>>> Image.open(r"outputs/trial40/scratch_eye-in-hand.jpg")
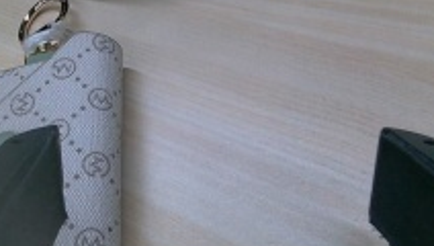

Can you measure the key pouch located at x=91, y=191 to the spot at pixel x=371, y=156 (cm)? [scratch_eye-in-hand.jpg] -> 8.8 cm
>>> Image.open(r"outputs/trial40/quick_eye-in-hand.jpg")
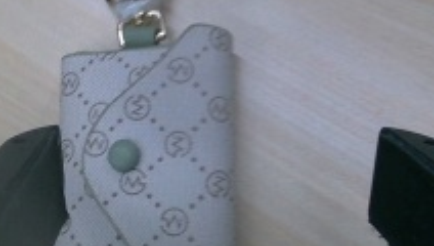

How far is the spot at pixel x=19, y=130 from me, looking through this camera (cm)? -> 17.9 cm
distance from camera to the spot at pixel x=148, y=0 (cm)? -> 16.7 cm
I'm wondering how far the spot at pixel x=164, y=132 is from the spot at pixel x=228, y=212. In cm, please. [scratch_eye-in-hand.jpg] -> 3.9 cm
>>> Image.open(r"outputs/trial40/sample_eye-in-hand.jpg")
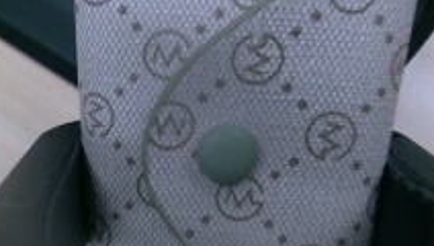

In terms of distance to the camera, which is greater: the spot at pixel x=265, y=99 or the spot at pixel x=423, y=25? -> The spot at pixel x=423, y=25
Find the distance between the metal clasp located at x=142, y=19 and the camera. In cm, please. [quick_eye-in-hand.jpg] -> 16.8 cm
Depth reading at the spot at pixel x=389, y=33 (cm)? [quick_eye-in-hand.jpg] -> 16.3 cm
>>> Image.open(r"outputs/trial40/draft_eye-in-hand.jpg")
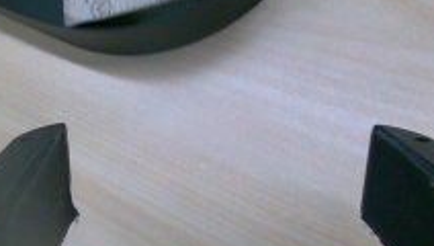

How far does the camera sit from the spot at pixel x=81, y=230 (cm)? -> 17.4 cm
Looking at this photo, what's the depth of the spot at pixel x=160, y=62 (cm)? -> 18.0 cm
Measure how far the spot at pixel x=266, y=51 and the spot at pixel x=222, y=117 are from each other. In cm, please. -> 3.0 cm
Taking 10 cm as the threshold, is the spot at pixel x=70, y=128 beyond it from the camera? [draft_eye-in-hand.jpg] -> Yes
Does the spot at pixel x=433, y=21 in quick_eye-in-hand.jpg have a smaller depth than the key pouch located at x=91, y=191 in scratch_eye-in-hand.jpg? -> No
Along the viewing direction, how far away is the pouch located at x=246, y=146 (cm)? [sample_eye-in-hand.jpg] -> 7.6 cm
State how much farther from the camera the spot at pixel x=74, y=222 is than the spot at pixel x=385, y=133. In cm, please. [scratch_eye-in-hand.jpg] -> 3.2 cm
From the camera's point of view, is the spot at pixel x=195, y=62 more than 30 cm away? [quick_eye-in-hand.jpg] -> No
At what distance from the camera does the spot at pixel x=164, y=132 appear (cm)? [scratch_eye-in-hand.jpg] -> 16.3 cm
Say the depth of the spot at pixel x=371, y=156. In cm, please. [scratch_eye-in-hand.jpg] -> 14.4 cm
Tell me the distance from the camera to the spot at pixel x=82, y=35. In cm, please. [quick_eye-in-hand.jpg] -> 18.2 cm
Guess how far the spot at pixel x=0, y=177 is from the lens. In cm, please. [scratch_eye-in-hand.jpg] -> 7.4 cm
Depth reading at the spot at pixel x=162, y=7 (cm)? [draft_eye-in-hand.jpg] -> 17.6 cm
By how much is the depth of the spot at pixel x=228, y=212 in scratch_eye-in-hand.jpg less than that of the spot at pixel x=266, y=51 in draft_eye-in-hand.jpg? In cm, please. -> 2.8 cm
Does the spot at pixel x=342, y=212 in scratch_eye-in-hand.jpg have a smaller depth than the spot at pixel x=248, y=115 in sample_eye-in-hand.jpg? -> No
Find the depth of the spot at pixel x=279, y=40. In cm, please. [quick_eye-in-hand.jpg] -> 16.9 cm
